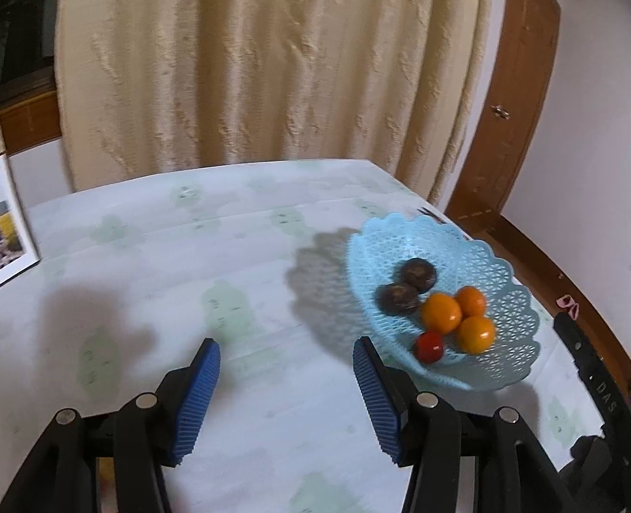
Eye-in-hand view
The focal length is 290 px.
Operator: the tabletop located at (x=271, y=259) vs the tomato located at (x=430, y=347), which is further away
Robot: tabletop
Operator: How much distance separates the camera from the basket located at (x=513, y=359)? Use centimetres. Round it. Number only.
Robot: 22
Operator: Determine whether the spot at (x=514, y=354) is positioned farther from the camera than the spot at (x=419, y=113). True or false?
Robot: False
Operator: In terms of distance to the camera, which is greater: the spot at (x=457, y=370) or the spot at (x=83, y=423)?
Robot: spot at (x=457, y=370)
